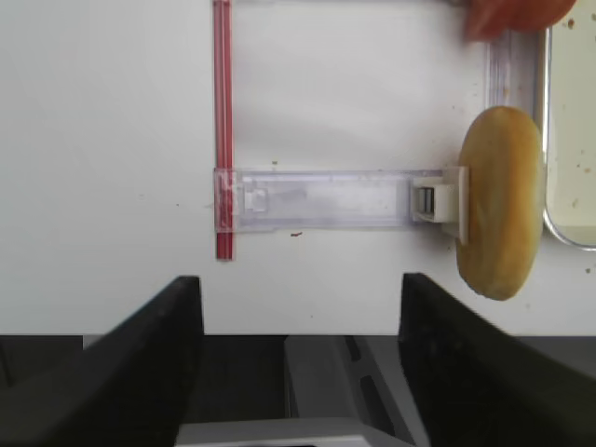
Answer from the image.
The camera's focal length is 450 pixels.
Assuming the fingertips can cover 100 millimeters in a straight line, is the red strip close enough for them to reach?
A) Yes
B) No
B
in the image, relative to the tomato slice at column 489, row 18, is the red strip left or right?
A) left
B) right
A
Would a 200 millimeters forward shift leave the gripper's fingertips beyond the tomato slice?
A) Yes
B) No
A
